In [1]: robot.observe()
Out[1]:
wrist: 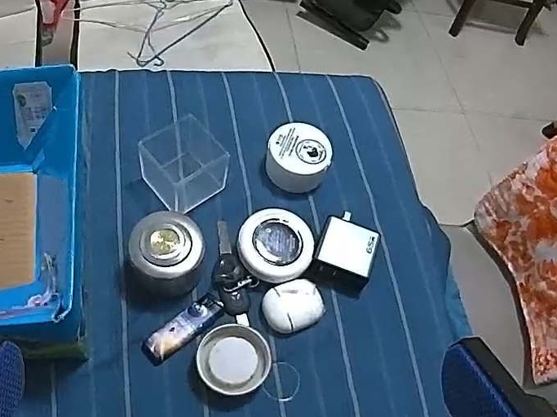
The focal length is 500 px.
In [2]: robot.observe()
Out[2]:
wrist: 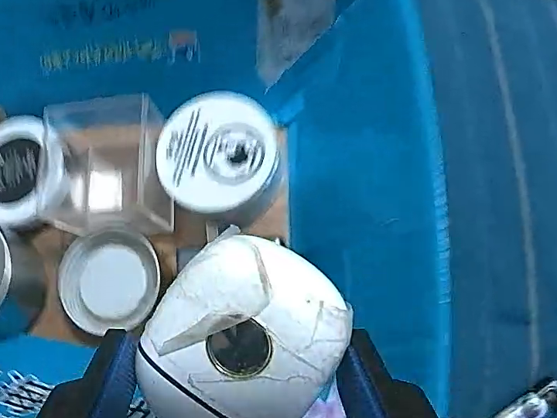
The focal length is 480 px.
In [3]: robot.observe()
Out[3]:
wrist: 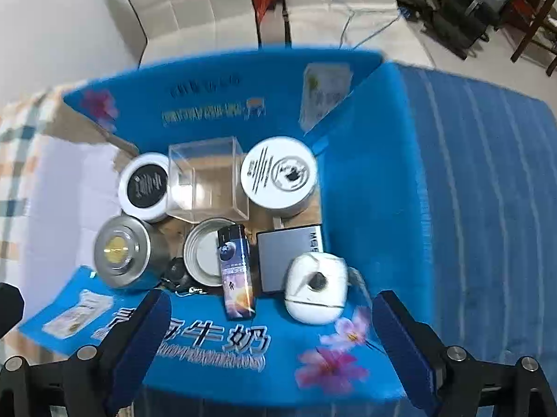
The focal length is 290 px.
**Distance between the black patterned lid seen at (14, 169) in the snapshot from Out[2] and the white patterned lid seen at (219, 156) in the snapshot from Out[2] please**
~14.0 cm

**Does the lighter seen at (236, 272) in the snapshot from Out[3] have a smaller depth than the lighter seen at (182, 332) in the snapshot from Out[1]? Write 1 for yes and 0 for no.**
1

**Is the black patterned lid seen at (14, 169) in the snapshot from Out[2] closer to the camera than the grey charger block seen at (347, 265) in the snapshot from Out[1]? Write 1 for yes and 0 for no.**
1

